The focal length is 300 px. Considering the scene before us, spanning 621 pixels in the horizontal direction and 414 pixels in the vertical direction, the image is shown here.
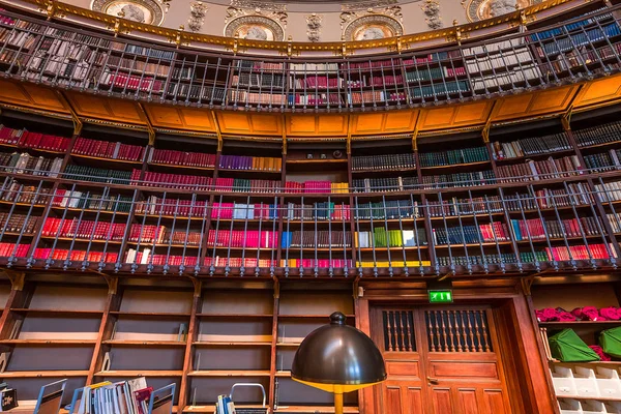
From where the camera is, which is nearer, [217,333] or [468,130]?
[217,333]

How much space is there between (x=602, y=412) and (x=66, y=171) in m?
6.21

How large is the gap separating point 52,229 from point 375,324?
380 centimetres

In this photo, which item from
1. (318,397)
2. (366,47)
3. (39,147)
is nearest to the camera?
(318,397)

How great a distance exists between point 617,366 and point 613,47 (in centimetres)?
358

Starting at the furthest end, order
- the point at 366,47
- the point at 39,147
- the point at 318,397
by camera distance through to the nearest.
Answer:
the point at 366,47
the point at 39,147
the point at 318,397

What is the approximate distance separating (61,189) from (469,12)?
6742mm

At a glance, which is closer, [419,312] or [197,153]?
[419,312]

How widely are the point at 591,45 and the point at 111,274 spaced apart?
19.9ft

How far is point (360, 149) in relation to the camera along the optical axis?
14.9 feet

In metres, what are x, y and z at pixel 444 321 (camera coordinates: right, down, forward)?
(1.56, 1.33, 3.48)

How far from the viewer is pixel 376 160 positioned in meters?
4.21

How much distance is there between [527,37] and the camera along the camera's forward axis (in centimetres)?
421

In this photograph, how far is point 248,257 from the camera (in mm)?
3662

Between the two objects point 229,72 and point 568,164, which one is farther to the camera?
point 229,72

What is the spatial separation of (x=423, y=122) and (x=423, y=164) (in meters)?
0.57

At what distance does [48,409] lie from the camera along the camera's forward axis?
2002mm

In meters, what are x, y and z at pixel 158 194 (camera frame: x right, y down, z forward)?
(-1.95, -0.17, 3.85)

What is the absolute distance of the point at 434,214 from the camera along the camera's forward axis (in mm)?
3656

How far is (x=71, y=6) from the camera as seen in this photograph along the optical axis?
14.9 ft

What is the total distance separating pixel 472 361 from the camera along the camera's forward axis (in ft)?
10.8

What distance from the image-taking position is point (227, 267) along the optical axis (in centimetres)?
293

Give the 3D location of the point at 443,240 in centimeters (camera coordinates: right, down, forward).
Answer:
(156, 40, 352)
